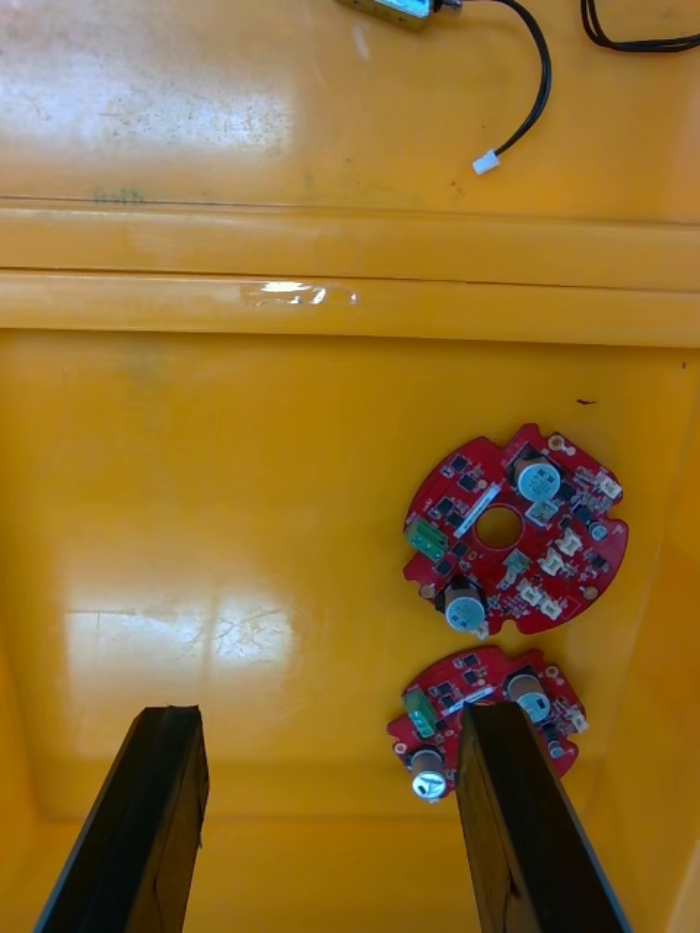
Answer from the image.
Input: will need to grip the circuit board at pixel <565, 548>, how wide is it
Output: 8.9 cm
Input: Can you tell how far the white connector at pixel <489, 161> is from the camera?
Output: 19.6 cm
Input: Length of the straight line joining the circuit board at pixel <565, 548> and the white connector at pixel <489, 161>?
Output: 15.4 cm
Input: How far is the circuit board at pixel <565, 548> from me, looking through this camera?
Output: 24.0 cm
